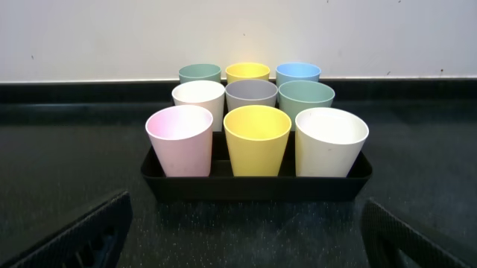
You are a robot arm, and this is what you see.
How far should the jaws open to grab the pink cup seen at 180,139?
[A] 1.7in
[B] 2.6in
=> B
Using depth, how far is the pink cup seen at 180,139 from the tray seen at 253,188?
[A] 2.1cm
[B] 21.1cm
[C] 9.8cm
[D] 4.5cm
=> C
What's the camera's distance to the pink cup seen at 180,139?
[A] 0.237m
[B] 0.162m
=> A
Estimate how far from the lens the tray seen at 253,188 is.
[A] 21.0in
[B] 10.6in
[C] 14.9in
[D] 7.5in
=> B
